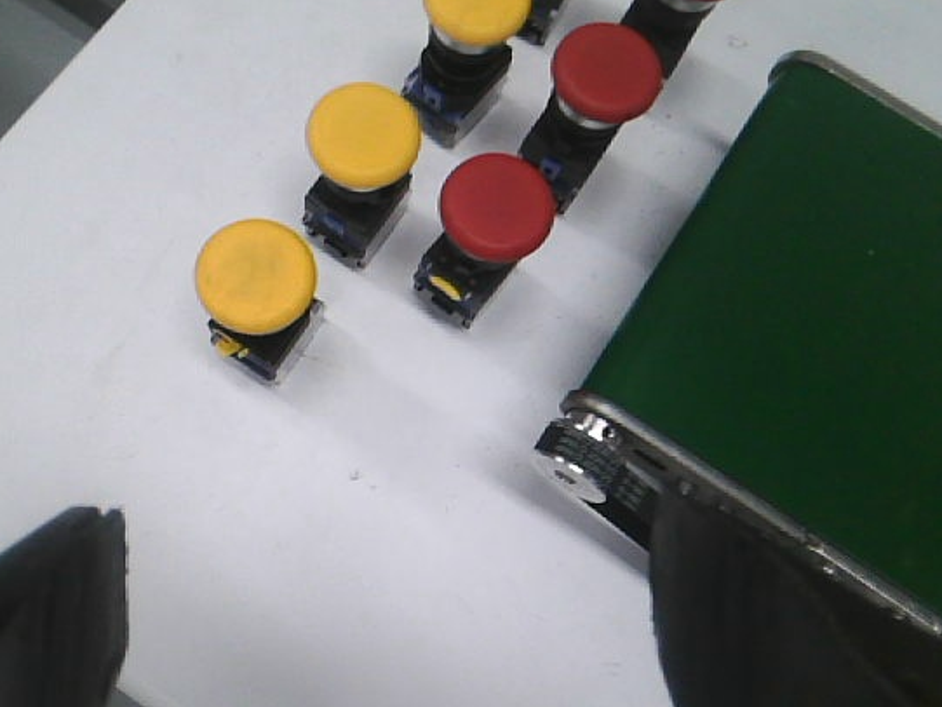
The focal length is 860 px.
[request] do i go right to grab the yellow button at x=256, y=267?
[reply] no
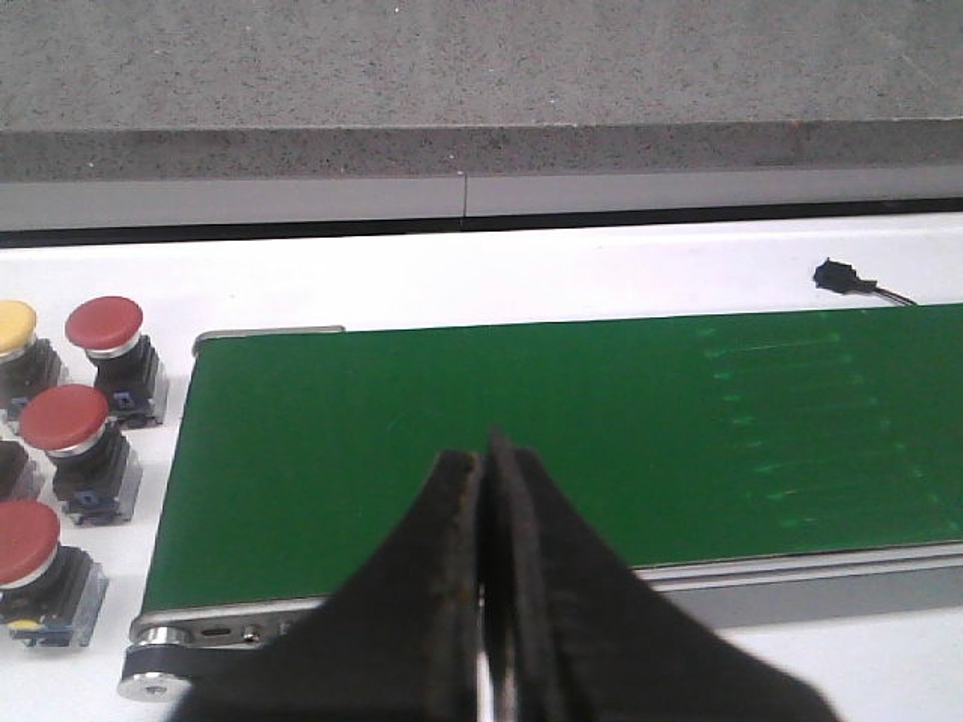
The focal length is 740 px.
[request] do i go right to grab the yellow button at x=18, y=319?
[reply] no
